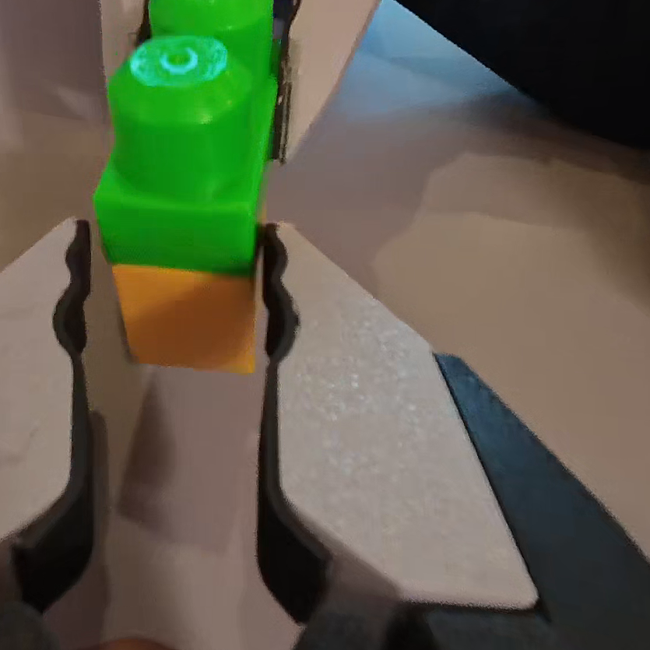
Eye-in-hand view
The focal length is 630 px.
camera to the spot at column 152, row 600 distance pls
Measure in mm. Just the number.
167
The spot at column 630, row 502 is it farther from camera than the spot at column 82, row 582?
Yes.
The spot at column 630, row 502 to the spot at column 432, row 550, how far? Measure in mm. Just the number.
210
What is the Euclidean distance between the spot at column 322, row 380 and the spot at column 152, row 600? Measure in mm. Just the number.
110
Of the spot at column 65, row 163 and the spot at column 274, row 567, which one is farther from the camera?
spot at column 65, row 163
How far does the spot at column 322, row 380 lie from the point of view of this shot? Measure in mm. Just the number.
92
